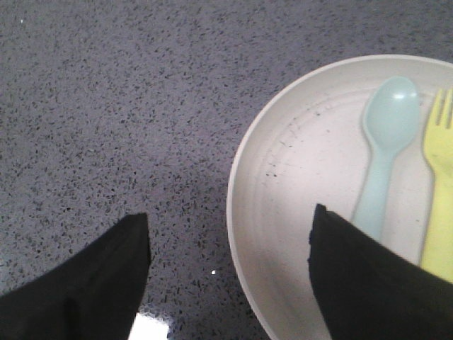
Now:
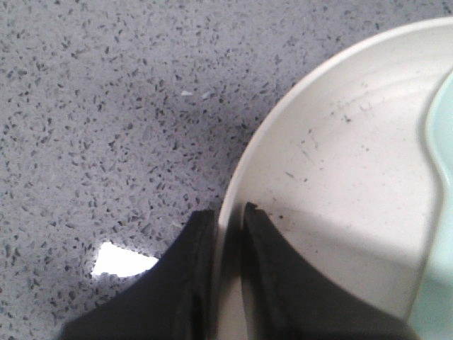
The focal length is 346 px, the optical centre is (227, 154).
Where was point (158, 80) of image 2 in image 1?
[215, 86]
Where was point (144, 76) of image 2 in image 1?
[207, 84]
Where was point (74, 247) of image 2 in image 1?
[169, 177]
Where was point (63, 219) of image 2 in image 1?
[162, 162]
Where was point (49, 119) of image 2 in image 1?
[153, 109]
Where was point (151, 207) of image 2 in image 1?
[213, 154]
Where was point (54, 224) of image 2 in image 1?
[157, 164]
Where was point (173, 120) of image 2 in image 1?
[225, 107]
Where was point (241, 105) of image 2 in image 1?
[264, 97]
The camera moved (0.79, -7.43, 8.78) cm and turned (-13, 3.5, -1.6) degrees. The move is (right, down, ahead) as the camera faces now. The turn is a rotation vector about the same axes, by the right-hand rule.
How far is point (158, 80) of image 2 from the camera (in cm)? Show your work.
Same point in image 1: (215, 86)
Lens distortion: small
Corrected for the turn = (215, 86) rotated by (13, -3.5, 1.6) degrees = (195, -2)
Disparity in y = -2 − 80 = -82 px
Pixels from centre = -2 − 154 = -156 px
Depth = (focal length × move down − pixels from centre × move ahead) / disparity = (346 × (-7.43) − (-156) × 8.78) / (-82) = (-2570.78 − (-1369.68)) / (-82) = -1201.1 / (-82) = 14.6 cm
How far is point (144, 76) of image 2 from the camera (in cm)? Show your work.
Same point in image 1: (207, 84)
Lens distortion: small
Corrected for the turn = (207, 84) rotated by (13, -3.5, 1.6) degrees = (187, -5)
Disparity in y = -5 − 76 = -81 px
Pixels from centre = -5 − 154 = -159 px
Depth = (focal length × move down − pixels from centre × move ahead) / disparity = (346 × (-7.43) − (-159) × 8.78) / (-81) = (-2570.78 − (-1396.02)) / (-81) = -1174.76 / (-81) = 14.5 cm
